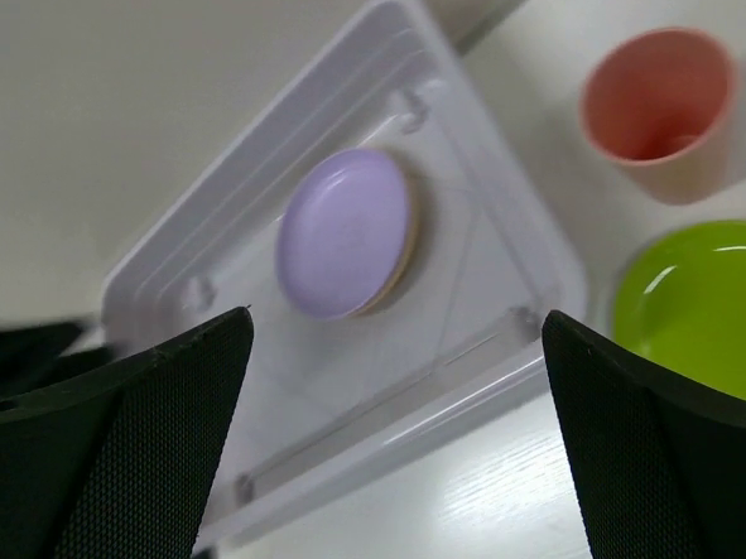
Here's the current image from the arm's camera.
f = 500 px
With pixel x increasing to the right, is the green plate near (720, 312)'s x-coordinate minus the image centre's x negative or positive? -> positive
To slide the green plate near (720, 312) away from the centre of the photo, which side of it should I push, right or left? -> left
